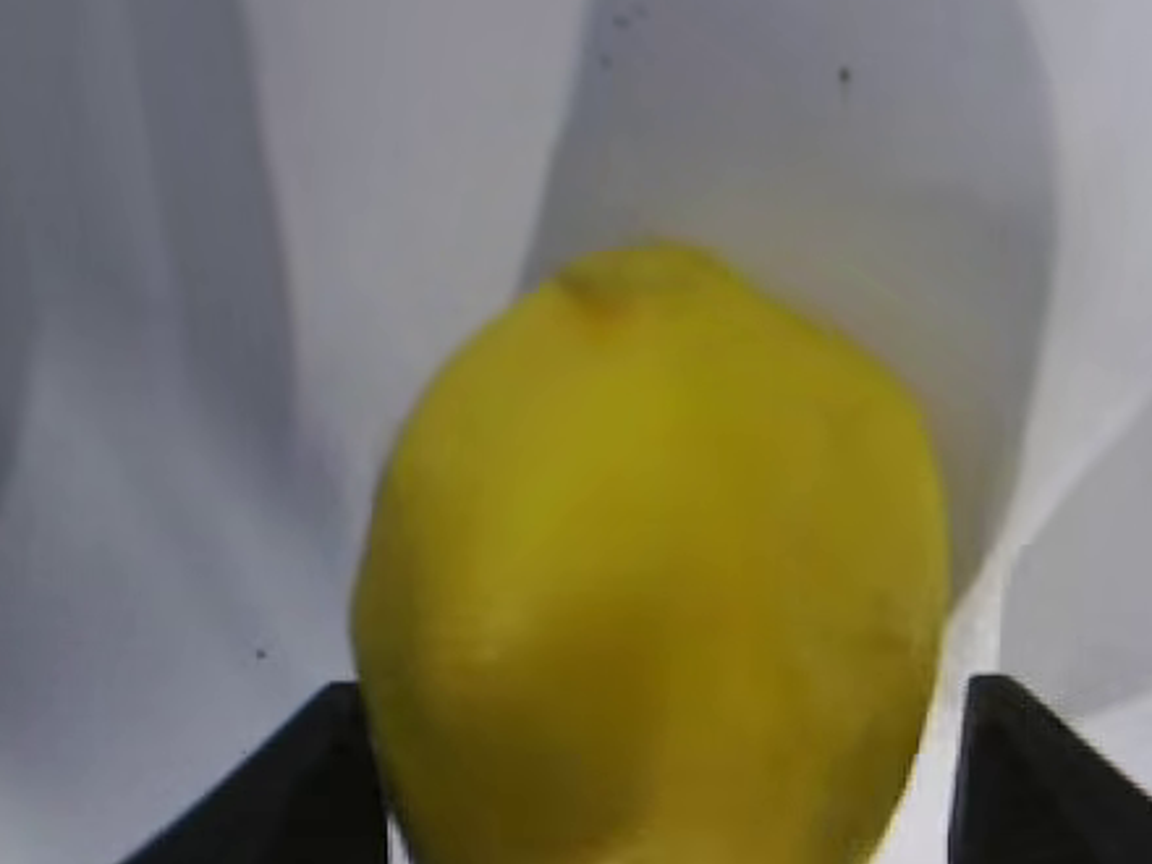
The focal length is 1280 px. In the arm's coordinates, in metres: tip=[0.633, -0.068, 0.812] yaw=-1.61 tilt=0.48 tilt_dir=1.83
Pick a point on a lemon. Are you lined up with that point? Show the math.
Lemon: at (653, 742)
Where the gripper would land: (658, 766)
Error right in the picture ≈ 0.005 m
Error up in the picture ≈ 0.016 m
Picture right, in the arm's axes = (cos(yaw), sin(yaw)) = (cos(-1.61), sin(-1.61)) = (-0.039, -0.999)
Picture up, in the arm's axes = (-sin(yaw), cos(yaw)) = (0.999, -0.039)
Move = error right · picture right + error up · picture up = 0.005 · (-0.039, -0.999) + 0.016 · (0.999, -0.039) = (0.016, -0.006) m
Target = tip + move = (0.633, -0.068) + (0.016, -0.006) = (0.649, -0.074) m
Length of the move = √(0.016² + (-0.006)²) = 0.017 m
Lined up (within 0.02 m)? 0.017 < 0.02, so yes
